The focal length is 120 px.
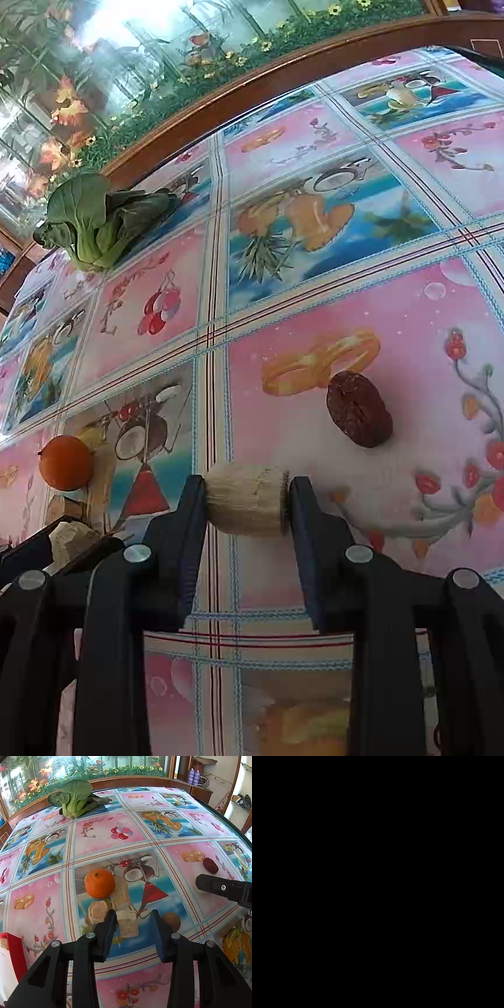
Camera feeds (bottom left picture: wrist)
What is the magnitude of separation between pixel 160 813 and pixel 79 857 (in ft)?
0.725

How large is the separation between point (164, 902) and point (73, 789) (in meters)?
0.309

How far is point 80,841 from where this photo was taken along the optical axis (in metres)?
0.199

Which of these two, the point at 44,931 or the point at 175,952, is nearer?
the point at 175,952

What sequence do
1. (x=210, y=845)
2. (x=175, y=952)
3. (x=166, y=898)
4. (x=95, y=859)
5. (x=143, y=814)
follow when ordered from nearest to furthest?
(x=175, y=952)
(x=166, y=898)
(x=95, y=859)
(x=210, y=845)
(x=143, y=814)

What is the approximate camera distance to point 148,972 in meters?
0.092

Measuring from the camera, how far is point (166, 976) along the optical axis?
0.087 meters

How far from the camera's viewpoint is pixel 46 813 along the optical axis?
310 mm

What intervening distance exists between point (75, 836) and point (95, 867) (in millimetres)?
102

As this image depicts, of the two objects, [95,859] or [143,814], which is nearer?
[95,859]

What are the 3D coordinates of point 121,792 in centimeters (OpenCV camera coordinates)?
(-2.2, -32.1, 33.9)

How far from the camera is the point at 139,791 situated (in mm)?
345

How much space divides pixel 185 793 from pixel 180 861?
1.470 feet

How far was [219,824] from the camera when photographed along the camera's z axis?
25.9 centimetres

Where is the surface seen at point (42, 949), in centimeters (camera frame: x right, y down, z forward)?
(-10.4, 8.1, 10.2)

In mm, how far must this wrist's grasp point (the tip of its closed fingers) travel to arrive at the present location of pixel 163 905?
37

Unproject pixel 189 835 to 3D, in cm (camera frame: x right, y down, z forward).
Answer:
(12.9, -9.6, 20.7)

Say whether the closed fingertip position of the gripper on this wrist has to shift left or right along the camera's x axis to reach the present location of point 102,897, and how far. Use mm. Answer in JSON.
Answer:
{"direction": "left", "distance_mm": 32}

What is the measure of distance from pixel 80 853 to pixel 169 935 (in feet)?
0.560

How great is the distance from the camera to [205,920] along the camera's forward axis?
0.383ft

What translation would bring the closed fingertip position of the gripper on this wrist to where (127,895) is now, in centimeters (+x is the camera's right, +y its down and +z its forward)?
(-0.6, -2.1, 0.9)

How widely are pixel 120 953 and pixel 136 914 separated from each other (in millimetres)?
46

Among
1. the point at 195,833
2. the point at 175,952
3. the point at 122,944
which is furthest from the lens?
the point at 195,833

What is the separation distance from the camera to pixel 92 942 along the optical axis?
0.071m

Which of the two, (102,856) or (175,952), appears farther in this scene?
(102,856)

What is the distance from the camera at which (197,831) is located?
8.59 inches

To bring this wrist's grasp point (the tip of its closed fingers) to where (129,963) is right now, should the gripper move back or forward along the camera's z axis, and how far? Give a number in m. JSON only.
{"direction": "back", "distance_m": 0.032}
